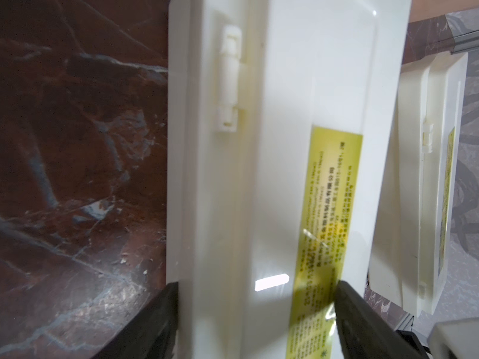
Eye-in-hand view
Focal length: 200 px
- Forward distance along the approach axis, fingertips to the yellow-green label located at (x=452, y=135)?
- 15.8 centimeters
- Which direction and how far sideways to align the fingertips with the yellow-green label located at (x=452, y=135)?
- right by 21.9 centimeters
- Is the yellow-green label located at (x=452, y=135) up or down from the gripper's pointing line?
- up
